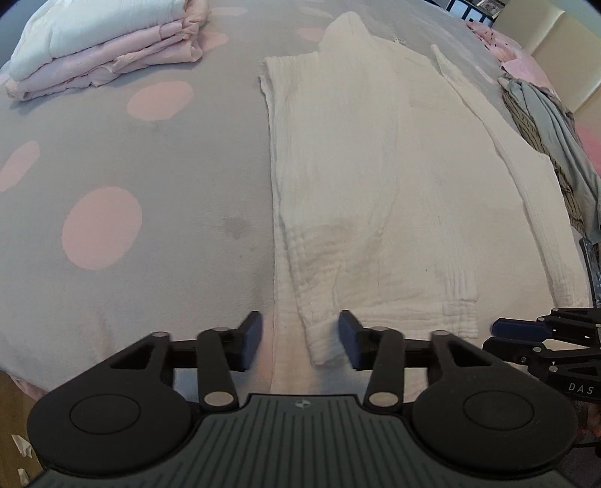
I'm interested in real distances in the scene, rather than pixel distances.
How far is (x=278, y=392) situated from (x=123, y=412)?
13.6 centimetres

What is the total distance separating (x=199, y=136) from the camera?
0.23 m

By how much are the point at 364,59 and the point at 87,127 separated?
35.2 cm

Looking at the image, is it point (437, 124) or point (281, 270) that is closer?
point (281, 270)

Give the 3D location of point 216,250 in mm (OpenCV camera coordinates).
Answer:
(-60, 0, 192)

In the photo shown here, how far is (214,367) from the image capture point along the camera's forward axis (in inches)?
3.04

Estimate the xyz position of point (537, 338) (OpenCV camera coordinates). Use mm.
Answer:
(182, 67, 153)

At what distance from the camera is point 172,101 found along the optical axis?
23.9 centimetres

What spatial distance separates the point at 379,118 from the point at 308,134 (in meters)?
0.09

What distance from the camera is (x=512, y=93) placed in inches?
18.83

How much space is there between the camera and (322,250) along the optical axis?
0.674 ft

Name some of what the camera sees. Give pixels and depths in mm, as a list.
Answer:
- white textured garment (375,169): 248 mm

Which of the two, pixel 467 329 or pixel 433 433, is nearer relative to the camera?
pixel 433 433

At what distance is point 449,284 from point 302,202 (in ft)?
0.47

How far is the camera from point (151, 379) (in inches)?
2.48

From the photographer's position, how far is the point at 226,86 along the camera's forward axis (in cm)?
26.2

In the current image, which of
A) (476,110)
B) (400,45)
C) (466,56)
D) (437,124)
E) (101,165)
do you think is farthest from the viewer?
(466,56)

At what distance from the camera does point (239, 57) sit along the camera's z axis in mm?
290
